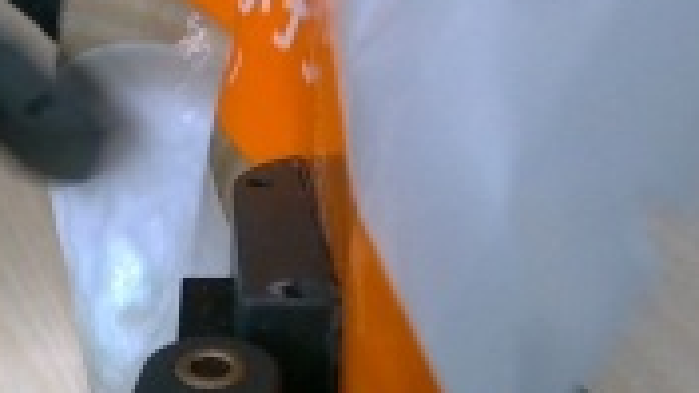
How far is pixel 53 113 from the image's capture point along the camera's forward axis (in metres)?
0.14

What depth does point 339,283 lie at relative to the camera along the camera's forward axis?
80 millimetres

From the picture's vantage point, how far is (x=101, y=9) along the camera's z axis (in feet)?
0.49

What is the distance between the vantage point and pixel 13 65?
0.14m

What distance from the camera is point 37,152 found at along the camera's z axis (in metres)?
0.14

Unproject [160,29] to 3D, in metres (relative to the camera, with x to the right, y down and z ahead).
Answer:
(-0.032, -0.028, 0.141)

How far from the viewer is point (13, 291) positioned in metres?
0.22

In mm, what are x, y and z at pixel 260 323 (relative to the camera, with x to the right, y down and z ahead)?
(-8, 12, 79)

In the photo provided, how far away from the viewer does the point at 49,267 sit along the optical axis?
0.22 meters

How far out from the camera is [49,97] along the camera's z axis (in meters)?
0.14

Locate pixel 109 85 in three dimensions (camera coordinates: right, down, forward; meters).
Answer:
(-0.043, -0.020, 0.150)

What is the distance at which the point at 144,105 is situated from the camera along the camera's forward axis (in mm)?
147
